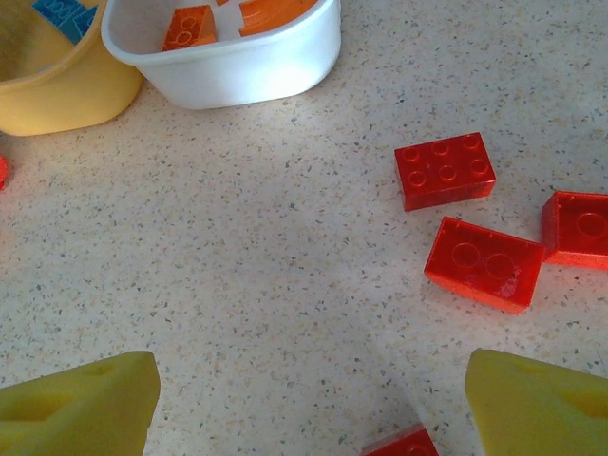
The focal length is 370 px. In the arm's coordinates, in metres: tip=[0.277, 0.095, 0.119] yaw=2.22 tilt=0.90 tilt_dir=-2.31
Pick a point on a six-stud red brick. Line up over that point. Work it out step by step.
Six-stud red brick: pixel (445, 171)
Spot straight below the gripper: (358, 384)
Gap right in the image: about 0.055 m
Gap up in the image: about 0.104 m
Image right, in the arm's axes = (cos(yaw), sin(yaw)) = (cos(2.22), sin(2.22)) = (-0.605, 0.797)
Image up, in the arm's axes = (-sin(yaw), cos(yaw)) = (-0.797, -0.605)
Move = gap right * image right + gap up * image up = 0.055 * (-0.605, 0.797) + 0.104 * (-0.797, -0.605) = (-0.116, -0.019) m
New position = tip + move = (0.277, 0.095) + (-0.116, -0.019) = (0.161, 0.076) m
Length of the move = sqrt((-0.116)^2 + (-0.019)^2) = 0.118 m
Lined up to begin with (within 0.02 m)? 0.118 >= 0.02, so no
